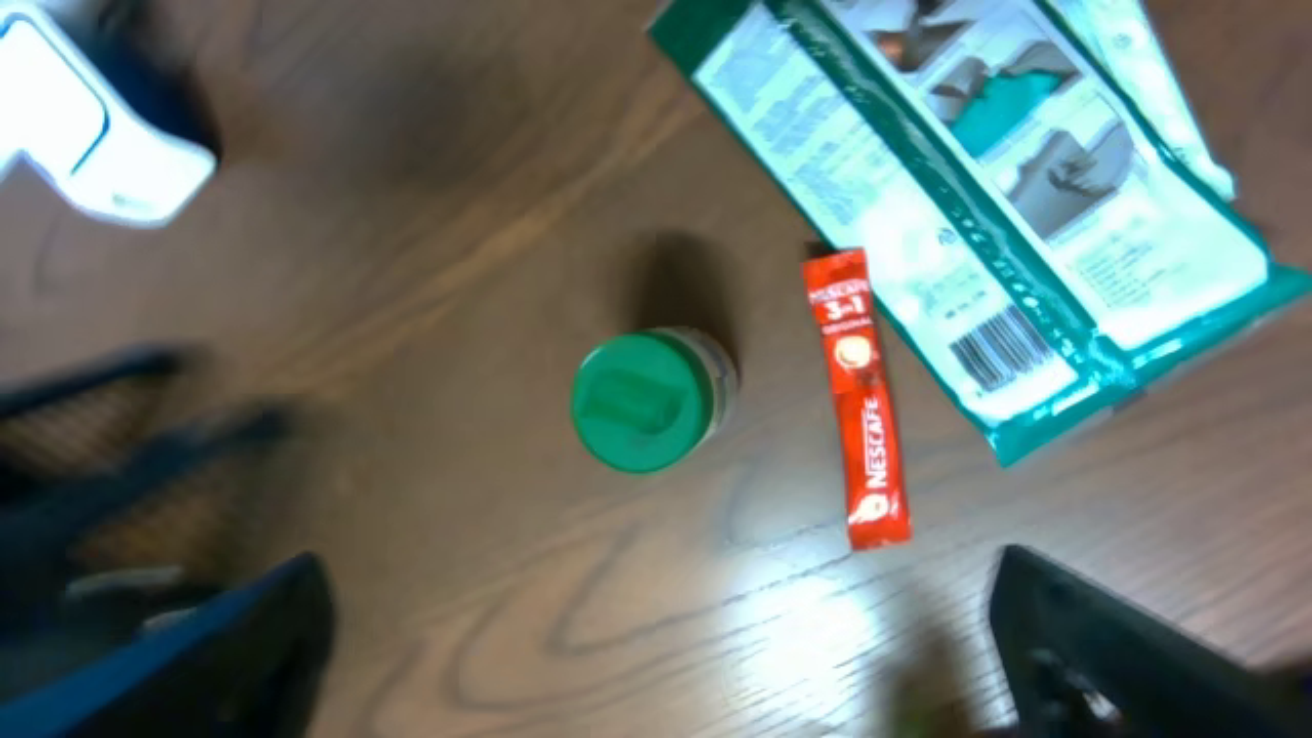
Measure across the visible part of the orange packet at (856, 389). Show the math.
Actual span ≈ 15.4 cm
Opposite edges: (833, 255), (883, 544)
Apparent span = √((883 − 833)² + (544 − 255)²) = 293 px
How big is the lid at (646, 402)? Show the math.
Actual span ≈ 6.7 cm
Opposite edges: (572, 402), (712, 402)
Apparent span = 712 − 572 = 140 px
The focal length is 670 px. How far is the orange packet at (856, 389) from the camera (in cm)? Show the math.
Distance = focal length × actual span / apparent span = 670 × 15.4 / 293 = 35.2 cm
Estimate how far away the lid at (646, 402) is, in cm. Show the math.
Distance = focal length × actual span / apparent span = 670 × 6.7 / 140 = 32.1 cm
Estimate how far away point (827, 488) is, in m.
0.366
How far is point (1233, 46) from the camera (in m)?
0.286
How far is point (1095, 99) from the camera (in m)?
0.272
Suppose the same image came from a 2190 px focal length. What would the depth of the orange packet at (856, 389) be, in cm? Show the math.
Distance = focal length × actual span / apparent span = 2190 × 15.4 / 293 = 115.1 cm
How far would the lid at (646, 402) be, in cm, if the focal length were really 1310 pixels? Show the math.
Distance = focal length × actual span / apparent span = 1310 × 6.7 / 140 = 62.7 cm
